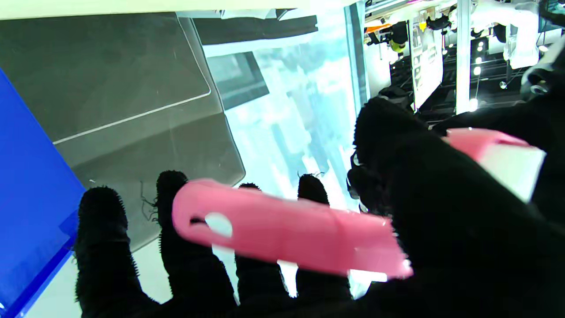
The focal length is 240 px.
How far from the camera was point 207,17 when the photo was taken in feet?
1.84

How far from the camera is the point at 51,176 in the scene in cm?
25.0

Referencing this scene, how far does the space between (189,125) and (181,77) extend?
10.1cm

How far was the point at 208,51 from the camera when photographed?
55.5cm

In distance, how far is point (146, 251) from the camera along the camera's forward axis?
0.43 m

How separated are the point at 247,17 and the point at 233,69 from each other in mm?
179

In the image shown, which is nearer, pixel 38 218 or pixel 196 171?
pixel 38 218

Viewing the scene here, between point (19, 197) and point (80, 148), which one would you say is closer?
point (19, 197)

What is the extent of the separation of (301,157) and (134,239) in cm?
49.3

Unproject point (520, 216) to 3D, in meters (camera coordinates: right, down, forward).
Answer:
(0.049, 0.011, 0.047)

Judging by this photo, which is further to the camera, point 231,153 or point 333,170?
point 333,170

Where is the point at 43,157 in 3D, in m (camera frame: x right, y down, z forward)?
(-0.245, -0.005, 0.252)

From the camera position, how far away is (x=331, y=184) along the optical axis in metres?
0.87

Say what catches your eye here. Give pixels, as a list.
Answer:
- pink handle [283,229]

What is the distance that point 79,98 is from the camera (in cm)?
37.7

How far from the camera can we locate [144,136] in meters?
0.44

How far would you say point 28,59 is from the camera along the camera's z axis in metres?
0.34

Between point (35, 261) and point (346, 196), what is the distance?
0.89m
